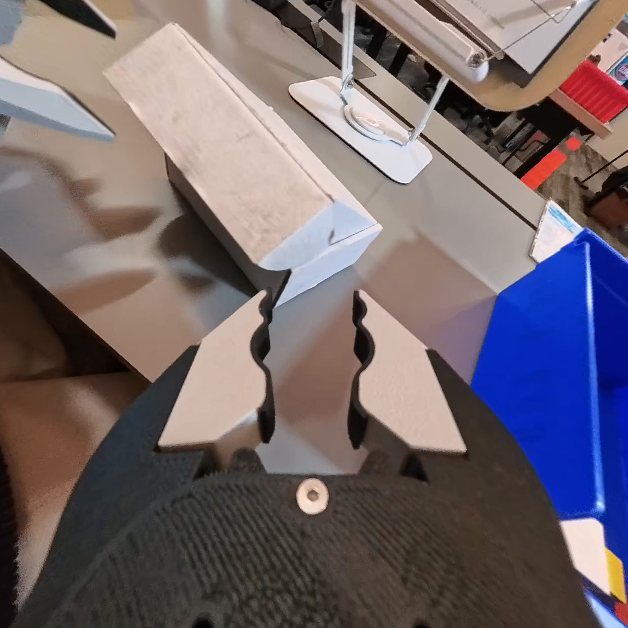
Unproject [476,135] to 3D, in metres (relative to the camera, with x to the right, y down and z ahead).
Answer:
(1.833, -2.017, 2.973)

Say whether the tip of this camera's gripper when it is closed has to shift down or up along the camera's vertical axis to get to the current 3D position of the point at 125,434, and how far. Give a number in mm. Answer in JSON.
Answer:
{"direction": "down", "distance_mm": 44}

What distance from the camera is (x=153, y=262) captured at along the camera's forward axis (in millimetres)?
192

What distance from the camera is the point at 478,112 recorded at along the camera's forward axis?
6.314 feet

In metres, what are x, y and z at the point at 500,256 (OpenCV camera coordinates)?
(0.275, -0.084, 0.388)

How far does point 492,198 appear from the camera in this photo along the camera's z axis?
47.9 cm

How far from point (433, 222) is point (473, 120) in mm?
3910

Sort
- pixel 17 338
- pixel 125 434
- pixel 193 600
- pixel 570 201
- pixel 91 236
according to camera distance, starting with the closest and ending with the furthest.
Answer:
pixel 193 600 < pixel 125 434 < pixel 91 236 < pixel 17 338 < pixel 570 201

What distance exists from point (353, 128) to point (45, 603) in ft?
1.625

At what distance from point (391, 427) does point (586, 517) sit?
11.5 cm

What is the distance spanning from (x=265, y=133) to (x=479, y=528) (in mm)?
168

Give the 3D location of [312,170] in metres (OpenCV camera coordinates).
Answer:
(-0.001, -0.077, 0.142)

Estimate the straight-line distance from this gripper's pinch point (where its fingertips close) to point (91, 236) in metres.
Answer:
0.164

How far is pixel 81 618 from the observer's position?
0.037 m

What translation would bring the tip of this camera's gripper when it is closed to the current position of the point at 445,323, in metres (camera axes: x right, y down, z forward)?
(0.139, 0.024, 0.126)

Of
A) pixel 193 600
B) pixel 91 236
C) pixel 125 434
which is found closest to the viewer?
pixel 193 600

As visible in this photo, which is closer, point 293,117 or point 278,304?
point 278,304

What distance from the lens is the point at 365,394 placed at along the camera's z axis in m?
0.075

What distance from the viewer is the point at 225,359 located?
0.283 feet

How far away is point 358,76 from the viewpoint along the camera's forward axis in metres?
0.519

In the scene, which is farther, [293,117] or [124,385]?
[293,117]

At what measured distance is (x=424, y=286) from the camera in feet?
0.964

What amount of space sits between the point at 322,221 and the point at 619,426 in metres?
0.417

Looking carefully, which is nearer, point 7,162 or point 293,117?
point 7,162

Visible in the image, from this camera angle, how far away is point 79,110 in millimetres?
138

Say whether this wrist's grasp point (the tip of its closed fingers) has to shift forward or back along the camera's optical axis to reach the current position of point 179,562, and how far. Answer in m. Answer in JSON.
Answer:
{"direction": "back", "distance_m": 0.111}

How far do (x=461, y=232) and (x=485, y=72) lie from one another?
17.6 centimetres
